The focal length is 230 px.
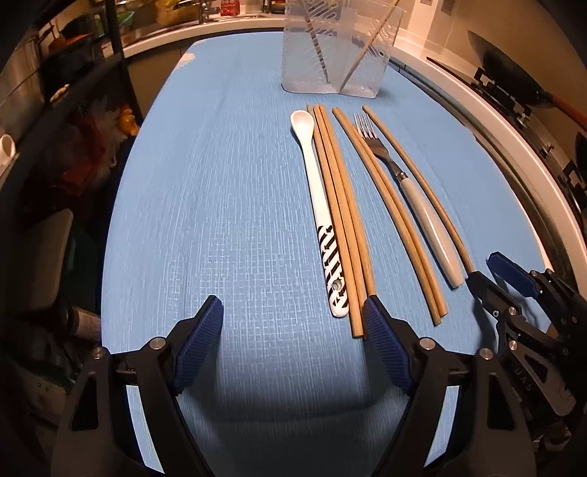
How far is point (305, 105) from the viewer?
233 mm

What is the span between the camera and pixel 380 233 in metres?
0.15

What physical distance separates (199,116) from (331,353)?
256mm

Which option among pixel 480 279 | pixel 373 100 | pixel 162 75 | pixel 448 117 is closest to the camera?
pixel 480 279

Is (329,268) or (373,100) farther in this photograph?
(373,100)

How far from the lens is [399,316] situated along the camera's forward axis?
4.86 inches

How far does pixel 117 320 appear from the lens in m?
0.10

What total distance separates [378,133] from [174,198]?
214 millimetres

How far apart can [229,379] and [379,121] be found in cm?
28.2

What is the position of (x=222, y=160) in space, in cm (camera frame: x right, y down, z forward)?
(-6.1, -6.6, 17.6)

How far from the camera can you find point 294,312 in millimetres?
122

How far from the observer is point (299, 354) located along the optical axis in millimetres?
110

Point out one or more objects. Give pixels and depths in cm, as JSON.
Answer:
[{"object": "white spoon", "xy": [315, 191], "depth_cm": 16.0}, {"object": "blue mat", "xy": [219, 184], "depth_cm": 16.3}, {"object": "single chopstick", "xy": [422, 184], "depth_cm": 18.0}]

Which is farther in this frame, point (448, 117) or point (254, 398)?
point (448, 117)

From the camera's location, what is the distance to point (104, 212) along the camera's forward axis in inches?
19.28

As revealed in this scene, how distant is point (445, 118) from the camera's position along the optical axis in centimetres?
28.4

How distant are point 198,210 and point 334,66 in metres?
0.25

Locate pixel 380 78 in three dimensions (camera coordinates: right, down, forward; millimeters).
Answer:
(127, -234, 251)
